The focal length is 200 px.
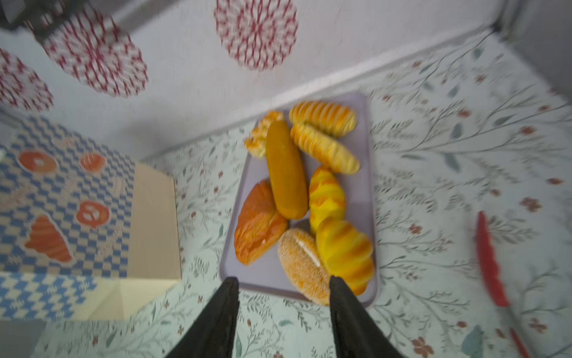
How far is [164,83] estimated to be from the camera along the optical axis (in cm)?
51.1

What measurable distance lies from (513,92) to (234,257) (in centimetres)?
52.4

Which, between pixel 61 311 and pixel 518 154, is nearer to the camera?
pixel 518 154

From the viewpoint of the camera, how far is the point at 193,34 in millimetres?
425

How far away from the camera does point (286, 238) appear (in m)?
0.303

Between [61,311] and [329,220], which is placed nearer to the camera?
[329,220]

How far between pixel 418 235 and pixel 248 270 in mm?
270

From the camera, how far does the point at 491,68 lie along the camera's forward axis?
343 mm

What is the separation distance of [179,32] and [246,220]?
393 millimetres

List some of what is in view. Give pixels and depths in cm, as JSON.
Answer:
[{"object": "lilac tray", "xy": [362, 192], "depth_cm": 33.0}]

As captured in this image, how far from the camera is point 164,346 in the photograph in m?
0.350

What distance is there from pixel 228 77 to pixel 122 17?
0.720 ft

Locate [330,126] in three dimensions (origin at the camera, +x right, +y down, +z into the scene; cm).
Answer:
(8.8, -8.5, 38.0)

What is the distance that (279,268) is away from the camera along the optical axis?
329 millimetres

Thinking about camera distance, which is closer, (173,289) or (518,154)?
(518,154)

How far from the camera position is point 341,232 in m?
0.252

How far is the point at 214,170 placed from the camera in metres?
0.518

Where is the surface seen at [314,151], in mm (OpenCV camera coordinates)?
(52, -36, 343)
